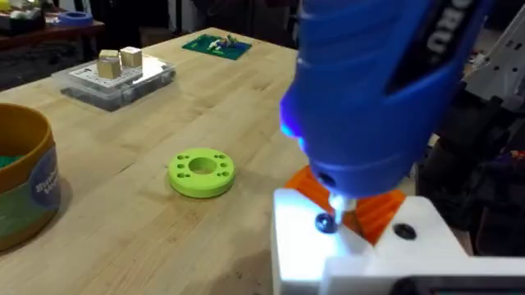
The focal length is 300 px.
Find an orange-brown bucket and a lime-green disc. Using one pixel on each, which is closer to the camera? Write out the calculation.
Orange-brown bucket: at (20, 184), depth ~ 26.9 cm
Lime-green disc: at (201, 170), depth ~ 41.8 cm
Compare the depths: 26.9 < 41.8
Answer: orange-brown bucket
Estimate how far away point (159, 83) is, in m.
0.617
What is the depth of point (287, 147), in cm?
50.5
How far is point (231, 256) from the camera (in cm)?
31.9
